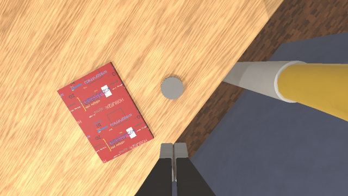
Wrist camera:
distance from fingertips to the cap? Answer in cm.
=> 28.4 centimeters.
